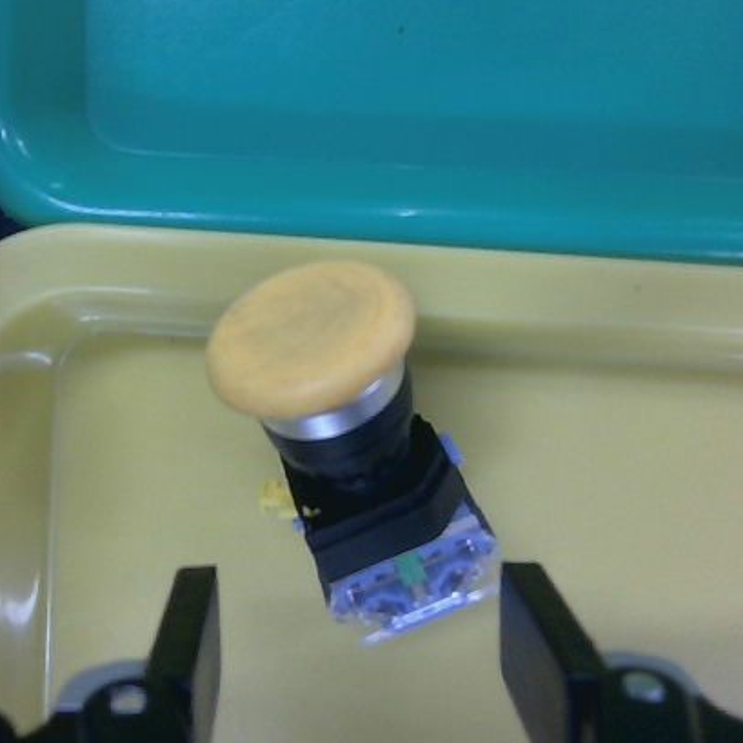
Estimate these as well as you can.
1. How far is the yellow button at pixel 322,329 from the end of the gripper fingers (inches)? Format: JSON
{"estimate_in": 2.2}
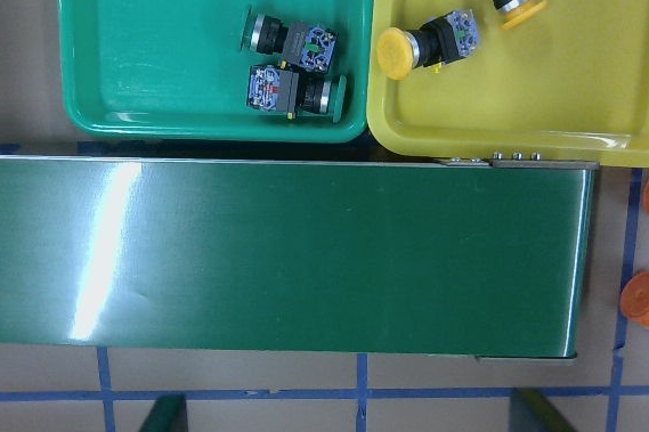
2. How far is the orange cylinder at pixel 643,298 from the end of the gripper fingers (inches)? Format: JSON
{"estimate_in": 16.5}
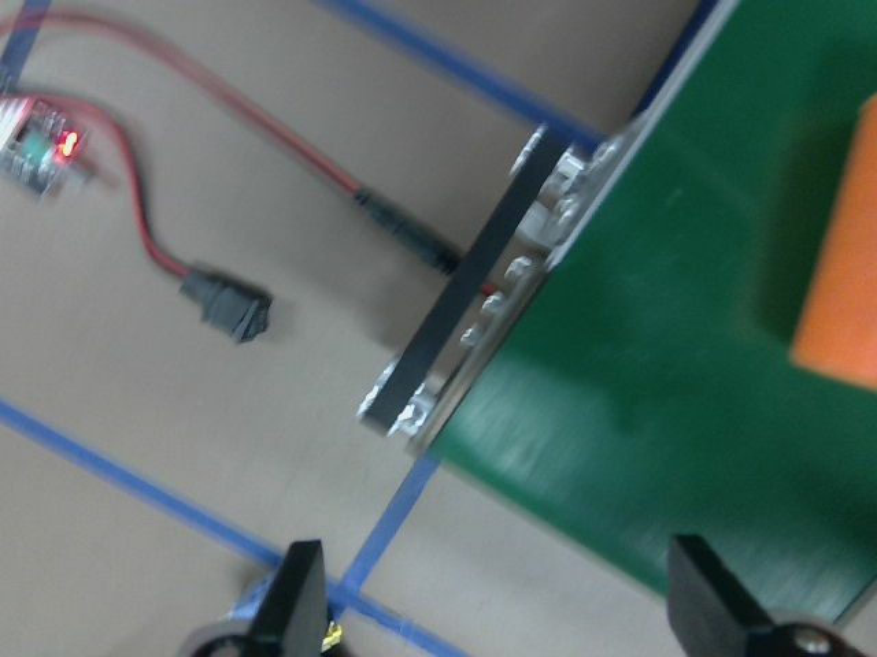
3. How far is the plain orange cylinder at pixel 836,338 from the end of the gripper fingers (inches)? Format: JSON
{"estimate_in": 5.0}
